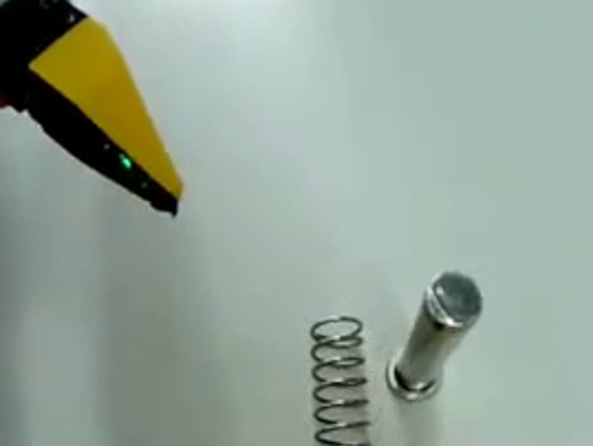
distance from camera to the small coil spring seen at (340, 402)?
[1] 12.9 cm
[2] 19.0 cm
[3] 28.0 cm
1
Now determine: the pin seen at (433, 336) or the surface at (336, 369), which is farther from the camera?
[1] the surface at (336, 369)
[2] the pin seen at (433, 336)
1
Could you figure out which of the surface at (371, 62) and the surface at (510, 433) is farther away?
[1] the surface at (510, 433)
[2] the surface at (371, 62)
2
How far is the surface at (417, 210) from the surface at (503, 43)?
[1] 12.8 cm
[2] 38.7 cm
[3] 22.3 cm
1
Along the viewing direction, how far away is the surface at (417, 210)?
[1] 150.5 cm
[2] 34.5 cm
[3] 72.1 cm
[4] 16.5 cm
4
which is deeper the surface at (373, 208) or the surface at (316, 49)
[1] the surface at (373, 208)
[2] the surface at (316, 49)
2
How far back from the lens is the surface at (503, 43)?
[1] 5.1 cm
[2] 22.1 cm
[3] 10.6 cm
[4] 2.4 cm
2
